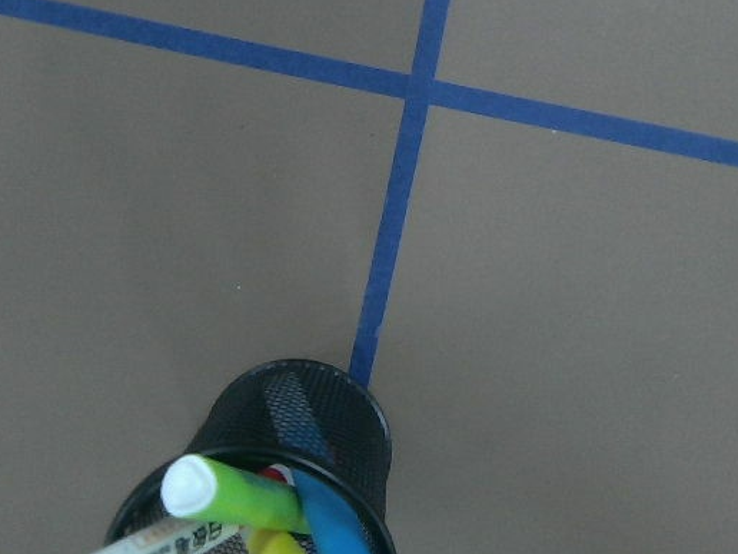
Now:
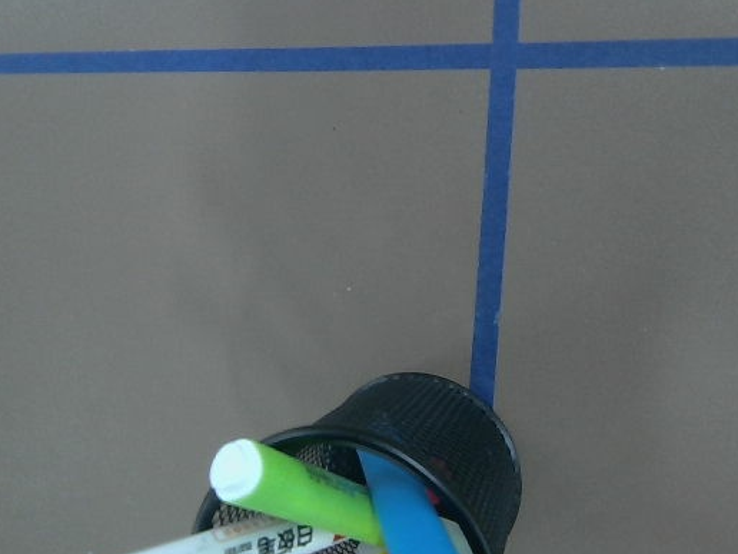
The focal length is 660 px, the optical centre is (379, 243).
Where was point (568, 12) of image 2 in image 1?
[483, 61]
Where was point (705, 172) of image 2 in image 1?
[572, 227]
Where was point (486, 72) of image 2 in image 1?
[401, 101]
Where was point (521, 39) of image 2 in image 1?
[437, 77]
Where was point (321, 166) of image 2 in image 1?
[224, 162]
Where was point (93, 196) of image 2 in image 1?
out of view
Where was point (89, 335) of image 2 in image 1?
out of view
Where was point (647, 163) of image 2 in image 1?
[527, 212]
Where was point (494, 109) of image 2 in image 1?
[403, 138]
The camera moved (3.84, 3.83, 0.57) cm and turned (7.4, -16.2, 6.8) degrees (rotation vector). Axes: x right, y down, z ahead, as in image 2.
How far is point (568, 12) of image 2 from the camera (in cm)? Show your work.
Same point in image 1: (483, 61)
Lens distortion: small
With the camera's turn undone = (483, 61) rotated by (-7.4, 16.2, -6.8) degrees = (663, 116)
Disparity in y = 116 - 12 = 104 px
Pixels from centre = 116 - 243 = -127 px
Depth = (focal length · move down - pixels from centre · move ahead) / disparity = (660 · 3.83 - (-127) · 0.57) / 104 = (2527.8 - (-72.39)) / 104 = 2600.19 / 104 = 25.0 cm
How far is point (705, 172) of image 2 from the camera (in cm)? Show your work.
Same point in image 1: (572, 227)
Lens distortion: small
With the camera's turn undone = (572, 227) rotated by (-7.4, 16.2, -6.8) degrees = (802, 278)
Disparity in y = 278 - 172 = 106 px
Pixels from centre = 278 - 243 = 35 px
Depth = (focal length · move down - pixels from centre · move ahead) / disparity = (660 · 3.83 - 35 · 0.57) / 106 = (2527.8 - 19.95) / 106 = 2507.85 / 106 = 23.7 cm
